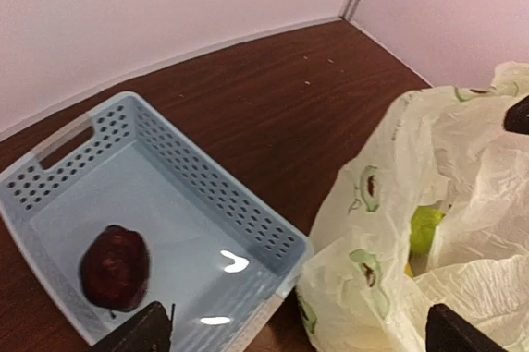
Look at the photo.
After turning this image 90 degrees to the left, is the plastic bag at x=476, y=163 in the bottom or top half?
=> top
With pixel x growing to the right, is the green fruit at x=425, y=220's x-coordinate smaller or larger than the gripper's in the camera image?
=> larger
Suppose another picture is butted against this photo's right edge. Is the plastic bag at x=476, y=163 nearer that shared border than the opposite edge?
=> yes
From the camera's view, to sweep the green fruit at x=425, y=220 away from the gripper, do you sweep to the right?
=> yes
